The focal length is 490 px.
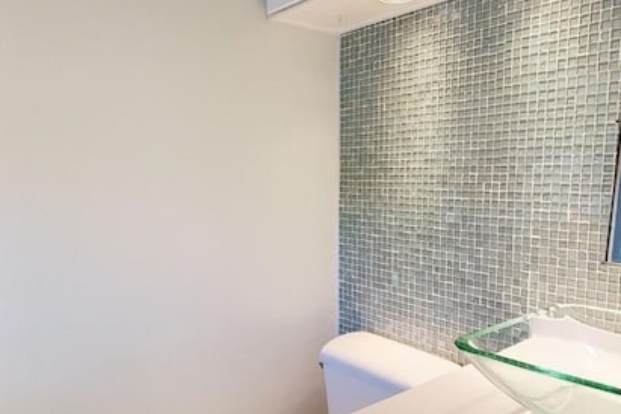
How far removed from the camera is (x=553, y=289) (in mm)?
1170

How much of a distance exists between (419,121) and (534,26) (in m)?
0.39

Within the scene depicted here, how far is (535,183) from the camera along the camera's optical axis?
3.92ft

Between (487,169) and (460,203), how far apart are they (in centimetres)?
12

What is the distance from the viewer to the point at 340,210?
5.64 feet

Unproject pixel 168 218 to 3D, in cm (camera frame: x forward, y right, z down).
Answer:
(135, -39, 3)

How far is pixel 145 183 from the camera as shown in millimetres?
1308

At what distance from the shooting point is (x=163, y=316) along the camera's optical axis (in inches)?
53.6

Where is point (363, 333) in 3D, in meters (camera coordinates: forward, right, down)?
(1.60, 0.18, 0.42)

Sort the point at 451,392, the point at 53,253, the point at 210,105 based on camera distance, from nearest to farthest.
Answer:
1. the point at 451,392
2. the point at 53,253
3. the point at 210,105

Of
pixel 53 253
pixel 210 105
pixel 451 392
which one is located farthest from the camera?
pixel 210 105

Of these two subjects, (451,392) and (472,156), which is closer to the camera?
(451,392)

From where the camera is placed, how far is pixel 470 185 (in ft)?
4.38

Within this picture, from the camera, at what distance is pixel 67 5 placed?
1.18 m

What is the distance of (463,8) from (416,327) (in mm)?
922

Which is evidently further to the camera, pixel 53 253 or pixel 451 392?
pixel 53 253

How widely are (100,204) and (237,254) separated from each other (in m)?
0.42

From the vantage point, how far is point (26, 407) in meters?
1.17

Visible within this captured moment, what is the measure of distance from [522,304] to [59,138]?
1215mm

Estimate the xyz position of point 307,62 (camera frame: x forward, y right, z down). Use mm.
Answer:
(1615, -10, -467)

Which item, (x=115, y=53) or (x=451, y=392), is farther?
(x=115, y=53)

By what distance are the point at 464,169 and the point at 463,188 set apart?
5 cm

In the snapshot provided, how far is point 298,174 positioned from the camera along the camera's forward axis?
5.27 ft
